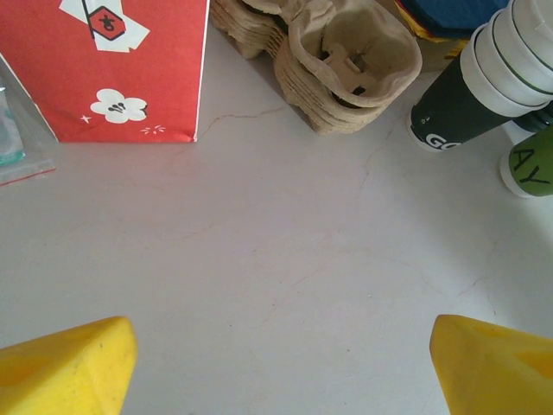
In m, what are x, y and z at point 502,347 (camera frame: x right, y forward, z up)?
(0.047, 0.070, -0.029)

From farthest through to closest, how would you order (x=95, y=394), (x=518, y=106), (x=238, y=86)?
(x=238, y=86) > (x=518, y=106) > (x=95, y=394)

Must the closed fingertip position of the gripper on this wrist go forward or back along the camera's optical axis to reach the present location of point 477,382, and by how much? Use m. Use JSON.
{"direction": "back", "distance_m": 0.020}

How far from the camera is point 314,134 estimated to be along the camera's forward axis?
0.344 meters

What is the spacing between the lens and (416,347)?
0.995 ft

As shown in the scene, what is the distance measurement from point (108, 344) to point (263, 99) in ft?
0.969

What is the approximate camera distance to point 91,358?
0.074 m

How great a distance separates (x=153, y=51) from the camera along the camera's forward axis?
0.193 metres

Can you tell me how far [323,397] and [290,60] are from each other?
27.2 centimetres

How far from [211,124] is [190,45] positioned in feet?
0.401

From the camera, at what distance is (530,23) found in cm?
23.8

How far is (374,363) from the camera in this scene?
288mm

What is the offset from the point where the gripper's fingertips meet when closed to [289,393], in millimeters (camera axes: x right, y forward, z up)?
(8, 168, -110)

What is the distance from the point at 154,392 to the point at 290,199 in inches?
7.34

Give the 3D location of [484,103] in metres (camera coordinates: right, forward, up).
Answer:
(0.178, 0.289, 0.089)

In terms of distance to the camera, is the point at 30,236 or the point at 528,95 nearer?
the point at 30,236

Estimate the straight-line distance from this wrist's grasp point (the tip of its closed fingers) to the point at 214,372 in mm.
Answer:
188

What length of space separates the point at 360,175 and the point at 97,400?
0.305 meters

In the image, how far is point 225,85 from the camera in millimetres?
333

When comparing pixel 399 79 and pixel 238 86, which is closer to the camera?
pixel 399 79

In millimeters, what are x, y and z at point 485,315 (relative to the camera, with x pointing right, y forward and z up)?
(207, 334, -107)

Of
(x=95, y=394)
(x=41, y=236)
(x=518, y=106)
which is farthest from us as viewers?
(x=518, y=106)

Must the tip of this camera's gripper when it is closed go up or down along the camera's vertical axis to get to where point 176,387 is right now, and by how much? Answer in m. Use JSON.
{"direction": "down", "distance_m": 0.095}

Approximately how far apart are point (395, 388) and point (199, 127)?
0.936 feet

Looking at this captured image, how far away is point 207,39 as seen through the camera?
344mm

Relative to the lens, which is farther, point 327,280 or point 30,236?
point 327,280

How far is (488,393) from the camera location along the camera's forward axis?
0.070 m
